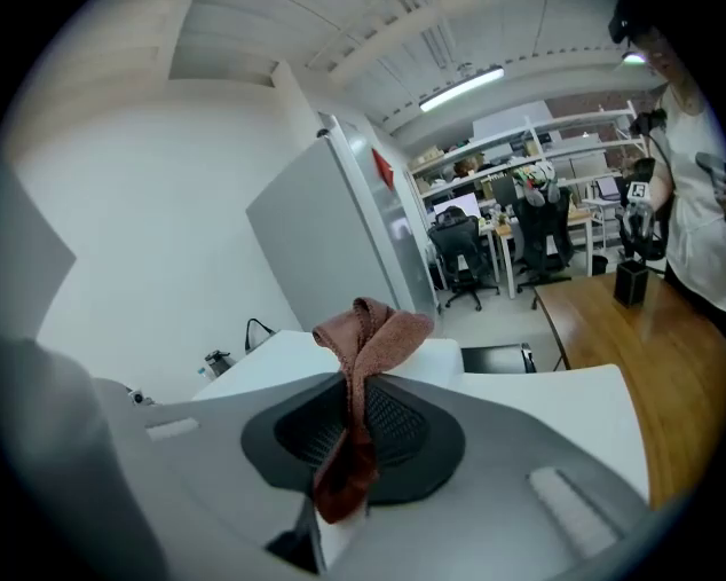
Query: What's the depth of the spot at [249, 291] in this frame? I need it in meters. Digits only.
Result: 0.753
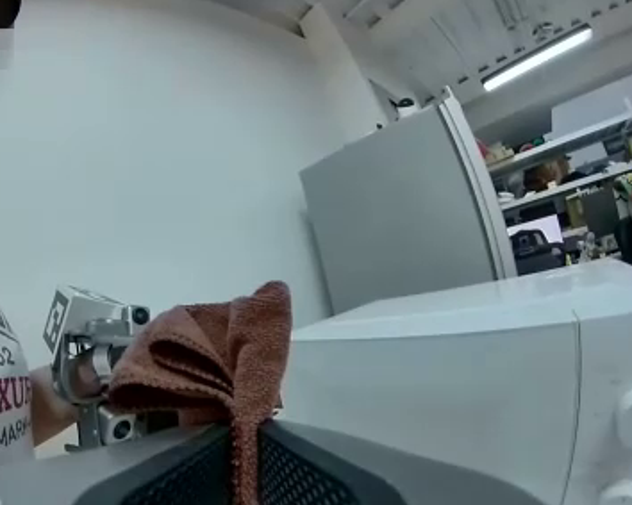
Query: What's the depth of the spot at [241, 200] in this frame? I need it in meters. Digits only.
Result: 0.942
